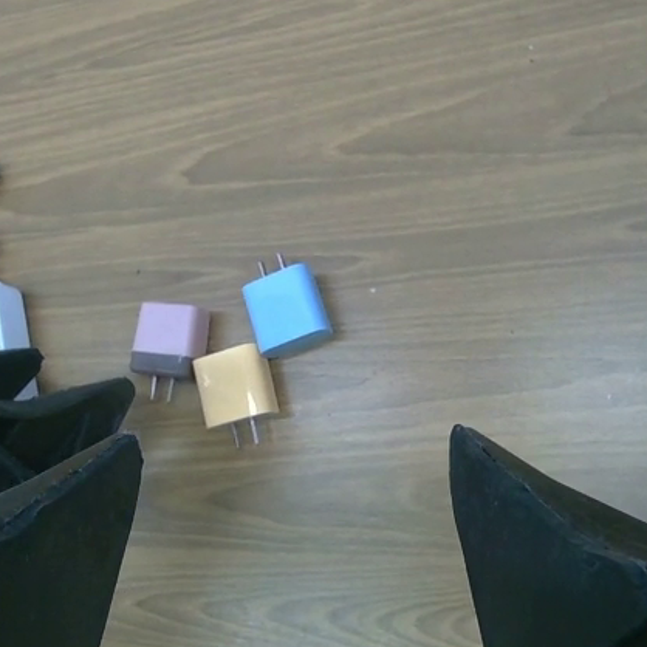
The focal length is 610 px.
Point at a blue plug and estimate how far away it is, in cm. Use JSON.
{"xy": [288, 318], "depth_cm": 34.7}
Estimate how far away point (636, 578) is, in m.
0.062
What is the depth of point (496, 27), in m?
0.359
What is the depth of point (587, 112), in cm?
33.9
